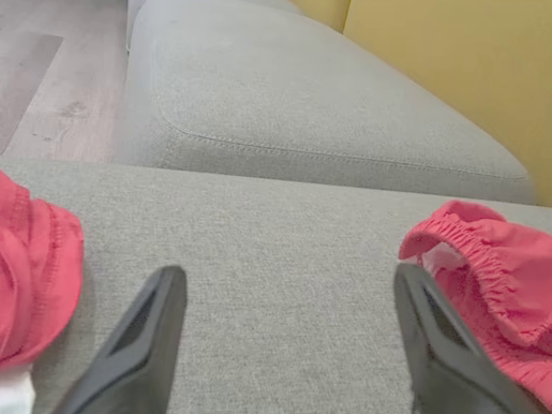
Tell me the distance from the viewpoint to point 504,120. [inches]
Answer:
It's 35.2 in away.
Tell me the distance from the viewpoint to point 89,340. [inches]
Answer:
It's 8.4 in away.
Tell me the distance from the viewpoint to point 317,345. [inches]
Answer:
It's 9.3 in away.
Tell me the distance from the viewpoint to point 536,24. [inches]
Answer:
It's 33.8 in away.
